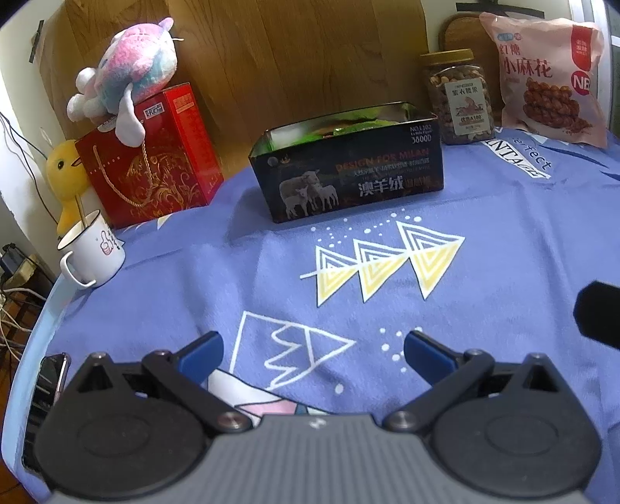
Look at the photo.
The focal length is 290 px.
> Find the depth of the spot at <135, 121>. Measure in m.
0.289 m or so.
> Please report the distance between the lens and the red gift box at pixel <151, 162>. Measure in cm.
36.4 cm, roughly.
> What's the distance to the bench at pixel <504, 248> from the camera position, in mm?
I'd estimate 209 mm.
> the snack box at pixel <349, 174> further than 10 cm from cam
yes
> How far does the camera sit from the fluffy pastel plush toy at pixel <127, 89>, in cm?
26.6 cm.
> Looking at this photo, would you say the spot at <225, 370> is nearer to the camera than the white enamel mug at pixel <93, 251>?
yes
